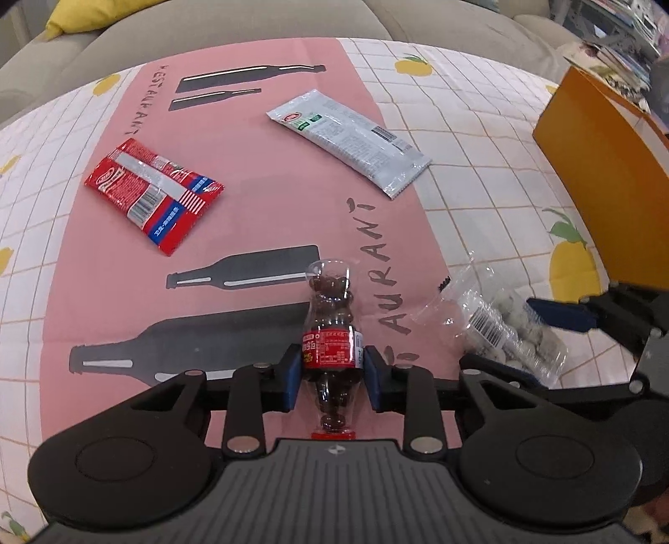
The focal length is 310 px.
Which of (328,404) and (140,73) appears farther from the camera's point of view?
(140,73)

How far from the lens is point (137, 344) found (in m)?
0.16

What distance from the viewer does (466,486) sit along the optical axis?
0.05m

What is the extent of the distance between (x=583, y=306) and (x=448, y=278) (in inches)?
3.58

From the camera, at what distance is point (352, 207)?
0.21 metres

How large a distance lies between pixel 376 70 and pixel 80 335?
394 millimetres

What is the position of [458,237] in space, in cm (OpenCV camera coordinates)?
(8.7, -3.0, 21.1)

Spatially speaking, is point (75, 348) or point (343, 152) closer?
point (75, 348)

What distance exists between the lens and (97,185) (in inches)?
7.71

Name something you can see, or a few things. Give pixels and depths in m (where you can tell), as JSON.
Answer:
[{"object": "tablecloth", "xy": [268, 218], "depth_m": 0.202}, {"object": "small clear bottle", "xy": [331, 335]}, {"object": "long silver-grey packet", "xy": [349, 140], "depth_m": 0.230}, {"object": "orange box", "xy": [606, 184]}]

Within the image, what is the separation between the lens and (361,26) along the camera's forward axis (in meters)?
0.41

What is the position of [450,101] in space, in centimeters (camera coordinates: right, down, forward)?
(13.0, -20.4, 29.8)

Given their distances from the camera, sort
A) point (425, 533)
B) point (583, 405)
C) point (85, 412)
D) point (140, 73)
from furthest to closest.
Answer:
1. point (140, 73)
2. point (85, 412)
3. point (583, 405)
4. point (425, 533)

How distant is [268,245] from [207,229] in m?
0.04

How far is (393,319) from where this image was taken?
179 mm

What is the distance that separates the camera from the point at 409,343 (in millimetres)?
174

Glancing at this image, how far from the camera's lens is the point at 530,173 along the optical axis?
26.0 cm

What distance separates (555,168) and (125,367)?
0.43 meters
